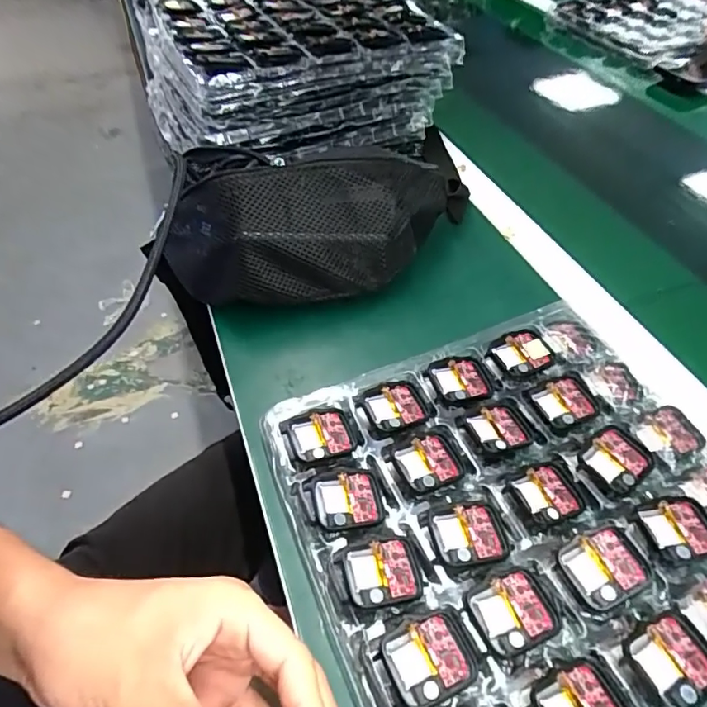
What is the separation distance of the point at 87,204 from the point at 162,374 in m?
0.91

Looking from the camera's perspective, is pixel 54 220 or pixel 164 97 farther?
pixel 54 220

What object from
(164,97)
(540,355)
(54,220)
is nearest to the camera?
(540,355)

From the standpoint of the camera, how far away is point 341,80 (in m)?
0.53

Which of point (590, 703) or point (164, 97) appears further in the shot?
point (164, 97)

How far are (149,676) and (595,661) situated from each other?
0.697 feet

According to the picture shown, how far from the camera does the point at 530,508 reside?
0.31 m

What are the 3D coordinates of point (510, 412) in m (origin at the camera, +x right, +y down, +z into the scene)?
(0.110, 0.041, 0.365)

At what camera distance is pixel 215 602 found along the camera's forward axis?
23.2 cm

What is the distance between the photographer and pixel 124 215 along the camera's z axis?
1.76 m

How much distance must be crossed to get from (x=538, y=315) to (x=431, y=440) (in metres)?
0.15

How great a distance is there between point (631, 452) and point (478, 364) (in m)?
0.12

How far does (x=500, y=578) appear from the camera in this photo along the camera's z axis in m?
0.29

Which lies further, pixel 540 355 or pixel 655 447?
pixel 540 355

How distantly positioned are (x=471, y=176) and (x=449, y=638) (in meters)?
0.51

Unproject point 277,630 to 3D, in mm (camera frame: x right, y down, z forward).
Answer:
(-34, 124, 232)

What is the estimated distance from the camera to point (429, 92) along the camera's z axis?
0.58 metres

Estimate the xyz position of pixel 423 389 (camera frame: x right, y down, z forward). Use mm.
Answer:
(52, 26, 384)

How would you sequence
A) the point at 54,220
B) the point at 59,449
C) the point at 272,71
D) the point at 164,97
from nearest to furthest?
the point at 272,71, the point at 164,97, the point at 59,449, the point at 54,220

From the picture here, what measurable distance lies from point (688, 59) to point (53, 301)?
1.57 meters

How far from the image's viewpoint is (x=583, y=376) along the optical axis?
0.39 meters

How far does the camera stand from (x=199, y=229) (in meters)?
0.45

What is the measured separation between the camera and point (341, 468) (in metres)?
0.34
